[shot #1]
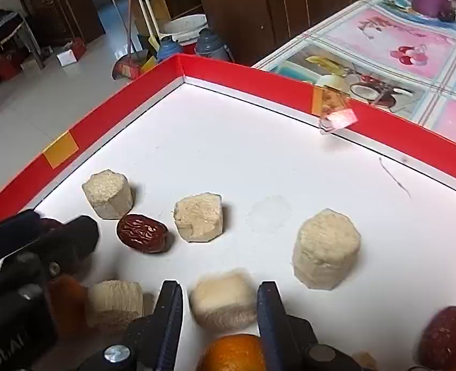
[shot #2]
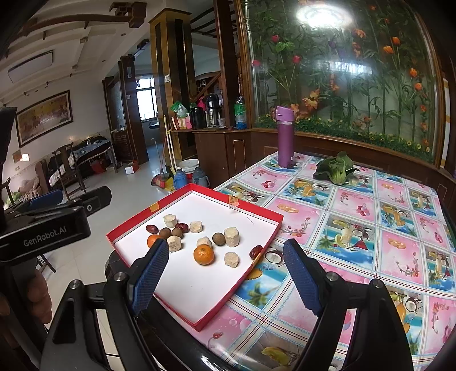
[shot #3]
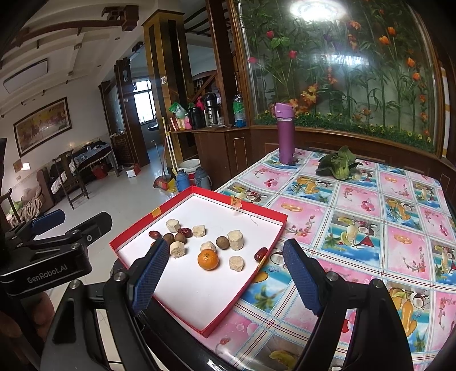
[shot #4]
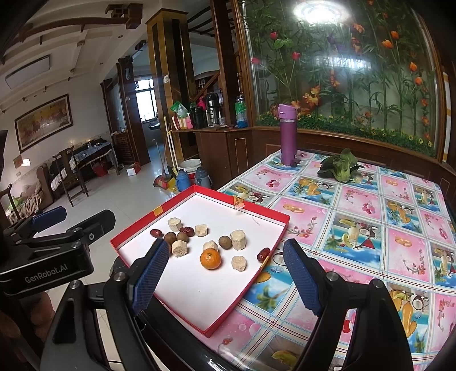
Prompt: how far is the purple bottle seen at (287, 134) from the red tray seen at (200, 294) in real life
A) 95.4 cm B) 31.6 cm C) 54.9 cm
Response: C

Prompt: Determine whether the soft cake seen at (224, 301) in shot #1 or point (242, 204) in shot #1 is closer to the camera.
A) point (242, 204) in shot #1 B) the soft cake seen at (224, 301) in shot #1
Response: B

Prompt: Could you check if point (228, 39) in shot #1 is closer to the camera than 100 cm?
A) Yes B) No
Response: B

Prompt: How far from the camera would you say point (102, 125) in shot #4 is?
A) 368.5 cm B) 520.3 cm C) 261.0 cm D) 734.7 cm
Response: A

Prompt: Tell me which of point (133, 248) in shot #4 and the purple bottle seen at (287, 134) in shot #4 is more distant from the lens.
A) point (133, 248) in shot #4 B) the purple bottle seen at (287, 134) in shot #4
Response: B

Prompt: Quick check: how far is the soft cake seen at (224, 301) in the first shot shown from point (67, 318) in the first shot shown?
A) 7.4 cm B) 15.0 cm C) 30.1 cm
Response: A

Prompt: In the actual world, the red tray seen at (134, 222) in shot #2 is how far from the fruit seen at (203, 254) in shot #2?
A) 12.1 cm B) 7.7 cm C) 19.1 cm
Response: C

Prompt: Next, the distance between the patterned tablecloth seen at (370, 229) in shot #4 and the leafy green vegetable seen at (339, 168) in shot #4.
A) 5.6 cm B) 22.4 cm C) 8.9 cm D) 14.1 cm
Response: B

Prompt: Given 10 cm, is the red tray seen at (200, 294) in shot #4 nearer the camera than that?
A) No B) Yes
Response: A

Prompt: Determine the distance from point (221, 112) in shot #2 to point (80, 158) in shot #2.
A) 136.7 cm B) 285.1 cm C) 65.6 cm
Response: B

